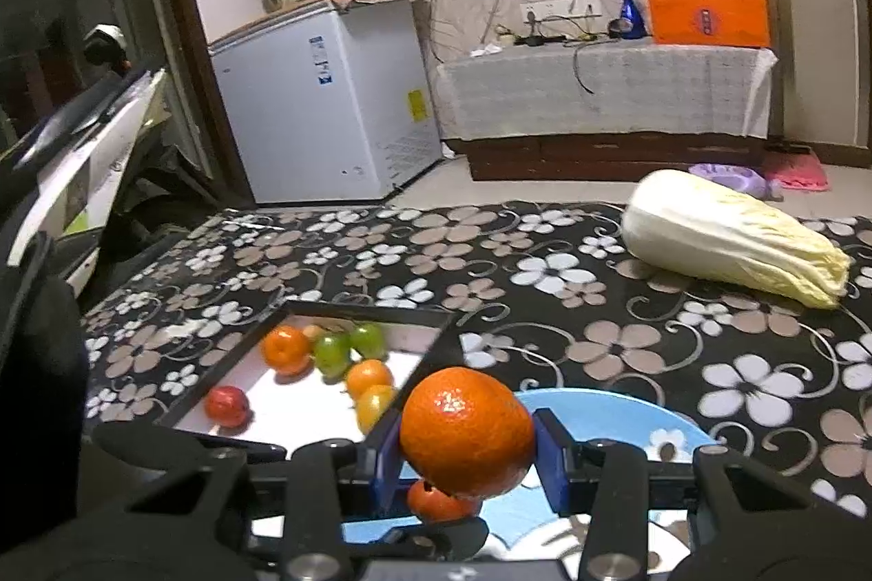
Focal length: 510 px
Q1. Name the smaller of the two real objects: the mandarin at (463, 430) or the cabbage at (733, 239).
A1. The mandarin.

Q2. If you start at the white chest freezer at (326, 107) and move toward the cabbage at (733, 239) in the picture, do you go down or up?
A2. Down.

Q3. To bring the plate at (601, 409) over to the white chest freezer at (326, 107), does the robot need to move it down or up in the image?
A3. Up.

Q4. In camera terms, the target is the cabbage at (733, 239): what left/right, up/down and forward/back move should the mandarin at (463, 430) make to get there?
A4. Right 211 mm; up 77 mm; forward 241 mm.

Q5. From where the camera sits, is the mandarin at (463, 430) farther or closer than the white chest freezer at (326, 107)?
A5. Closer.

